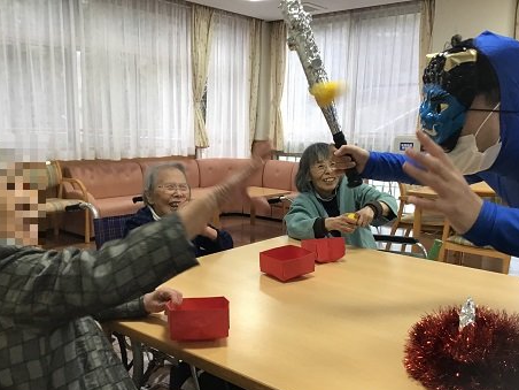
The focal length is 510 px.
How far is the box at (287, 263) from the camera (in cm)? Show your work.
Edges: (260, 270), (314, 256)
True size ≈ 21.1 cm
Size in the image = √((314 - 260)² + (270 - 256)²) = 56 px
Distance from the camera = focal length · true size / size in the image = 510 · 21.1 / 56 = 192.2 cm
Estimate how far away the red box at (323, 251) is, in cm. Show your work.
Edges: (301, 245), (344, 241)
True size ≈ 18.3 cm
Size in the image = √((344 - 301)² + (245 - 241)²) = 43 px
Distance from the camera = focal length · true size / size in the image = 510 · 18.3 / 43 = 217.0 cm
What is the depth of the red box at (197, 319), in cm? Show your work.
Edges: (167, 319), (229, 319)
True size ≈ 17.3 cm
Size in the image = 229 - 167 = 62 px
Distance from the camera = focal length · true size / size in the image = 510 · 17.3 / 62 = 142.3 cm
